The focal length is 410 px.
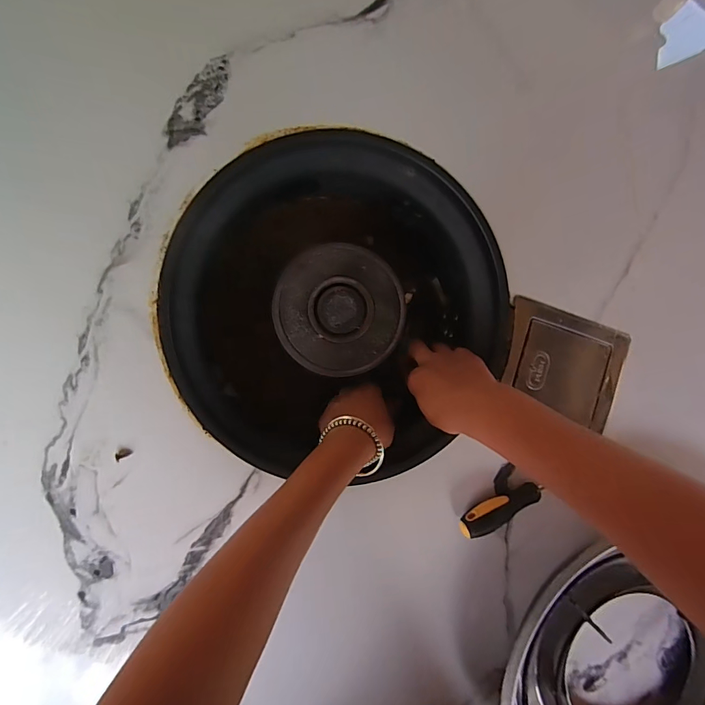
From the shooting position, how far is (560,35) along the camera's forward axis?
403mm

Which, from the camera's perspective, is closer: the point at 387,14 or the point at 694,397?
the point at 387,14

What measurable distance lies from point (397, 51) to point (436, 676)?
618 mm

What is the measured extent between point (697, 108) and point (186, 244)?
0.543 m

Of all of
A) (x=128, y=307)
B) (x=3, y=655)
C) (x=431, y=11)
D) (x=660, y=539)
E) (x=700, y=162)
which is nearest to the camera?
(x=660, y=539)

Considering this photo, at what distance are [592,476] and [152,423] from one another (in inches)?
13.84

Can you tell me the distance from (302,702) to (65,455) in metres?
0.321

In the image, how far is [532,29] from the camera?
40.0cm

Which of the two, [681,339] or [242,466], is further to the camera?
[681,339]

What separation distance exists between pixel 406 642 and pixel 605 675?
0.229 meters

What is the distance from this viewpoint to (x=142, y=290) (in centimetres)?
36.4

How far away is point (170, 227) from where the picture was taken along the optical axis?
0.371 metres

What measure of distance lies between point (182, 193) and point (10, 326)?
139.3 centimetres

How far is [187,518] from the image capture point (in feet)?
1.228

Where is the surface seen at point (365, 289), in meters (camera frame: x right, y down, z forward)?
(0.013, -0.063, 0.416)

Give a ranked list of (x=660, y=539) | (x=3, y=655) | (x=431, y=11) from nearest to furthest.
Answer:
(x=660, y=539) < (x=431, y=11) < (x=3, y=655)

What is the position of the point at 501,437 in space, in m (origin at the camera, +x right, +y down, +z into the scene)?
(0.114, 0.065, 0.315)

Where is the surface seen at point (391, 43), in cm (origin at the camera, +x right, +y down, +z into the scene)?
(3.7, -29.8, 39.9)

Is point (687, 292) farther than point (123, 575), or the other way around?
point (687, 292)

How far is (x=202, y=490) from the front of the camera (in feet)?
1.233

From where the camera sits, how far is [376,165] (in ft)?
1.369

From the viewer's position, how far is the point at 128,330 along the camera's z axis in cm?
36.3

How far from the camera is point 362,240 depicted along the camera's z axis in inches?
19.88
